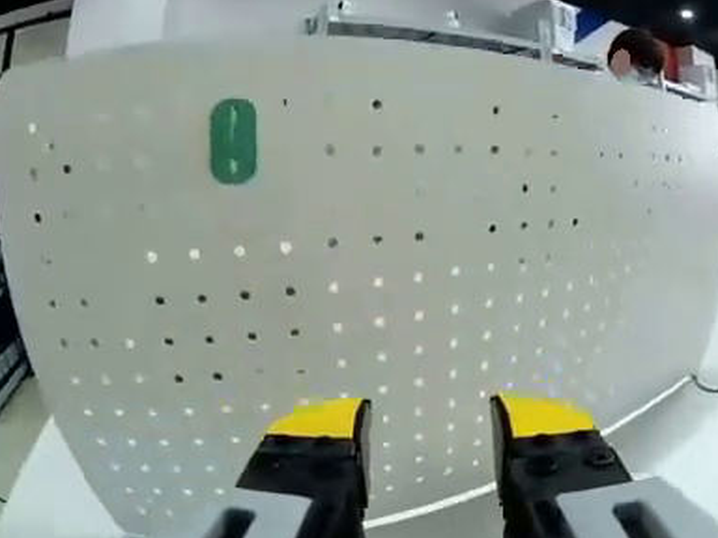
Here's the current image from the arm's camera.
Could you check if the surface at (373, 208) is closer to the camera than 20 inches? yes
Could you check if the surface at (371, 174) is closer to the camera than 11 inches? yes
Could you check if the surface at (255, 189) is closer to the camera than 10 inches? yes
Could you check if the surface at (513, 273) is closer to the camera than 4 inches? no
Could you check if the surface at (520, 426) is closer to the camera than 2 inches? no
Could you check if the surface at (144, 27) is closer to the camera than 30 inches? no
